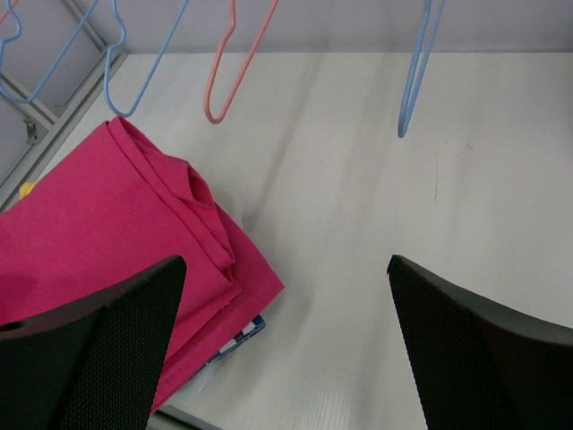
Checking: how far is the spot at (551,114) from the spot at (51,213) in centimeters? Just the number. 70.9
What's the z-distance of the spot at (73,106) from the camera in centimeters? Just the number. 82.5
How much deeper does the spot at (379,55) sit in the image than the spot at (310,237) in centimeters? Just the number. 17.9
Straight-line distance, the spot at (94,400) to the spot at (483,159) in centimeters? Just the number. 57.8
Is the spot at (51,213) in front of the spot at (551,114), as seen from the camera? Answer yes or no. yes
